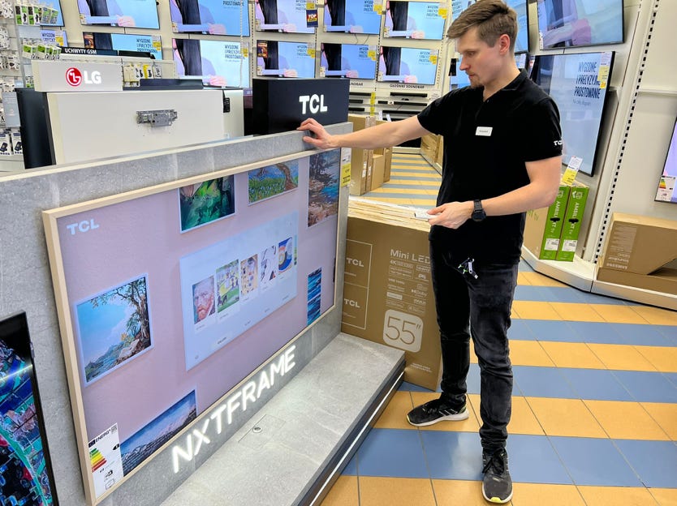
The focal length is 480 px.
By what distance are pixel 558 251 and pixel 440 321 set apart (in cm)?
240

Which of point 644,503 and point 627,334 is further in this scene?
point 627,334

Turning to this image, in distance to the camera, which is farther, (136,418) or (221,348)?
(221,348)

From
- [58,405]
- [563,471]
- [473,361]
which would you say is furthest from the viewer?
[473,361]

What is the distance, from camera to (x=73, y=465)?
1.12 meters

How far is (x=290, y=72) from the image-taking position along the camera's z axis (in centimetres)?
834

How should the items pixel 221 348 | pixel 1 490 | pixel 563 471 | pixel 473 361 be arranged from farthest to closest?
pixel 473 361 > pixel 563 471 > pixel 221 348 > pixel 1 490

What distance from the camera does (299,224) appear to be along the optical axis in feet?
6.35

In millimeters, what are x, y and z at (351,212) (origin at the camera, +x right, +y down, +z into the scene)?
(64, -209, 2463)

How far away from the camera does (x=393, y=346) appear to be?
246 centimetres

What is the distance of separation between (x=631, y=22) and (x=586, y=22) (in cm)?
49

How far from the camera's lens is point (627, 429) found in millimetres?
2230

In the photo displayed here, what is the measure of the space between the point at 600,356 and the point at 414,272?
1.38 meters

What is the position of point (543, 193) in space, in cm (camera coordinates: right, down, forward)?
(65, -19, 154)

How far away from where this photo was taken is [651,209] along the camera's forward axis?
3611 mm

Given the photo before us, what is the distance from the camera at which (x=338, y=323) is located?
256 centimetres

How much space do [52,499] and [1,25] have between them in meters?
4.77

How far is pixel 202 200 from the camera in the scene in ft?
4.50

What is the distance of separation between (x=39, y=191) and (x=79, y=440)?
58 cm

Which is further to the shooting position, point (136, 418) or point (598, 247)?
point (598, 247)

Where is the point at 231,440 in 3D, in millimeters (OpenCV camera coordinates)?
(-388, 684, 1754)

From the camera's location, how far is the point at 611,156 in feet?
12.0

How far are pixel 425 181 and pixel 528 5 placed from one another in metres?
2.52
